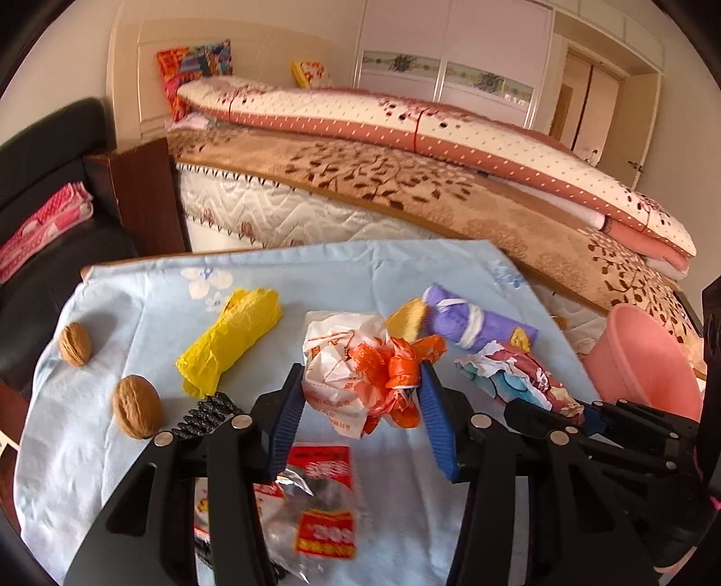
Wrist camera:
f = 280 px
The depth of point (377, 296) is 23.6 centimetres.
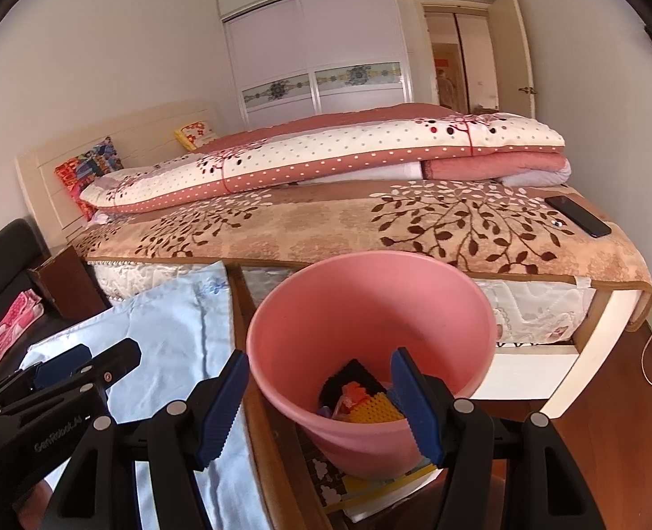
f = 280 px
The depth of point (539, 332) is 37.8 centimetres.
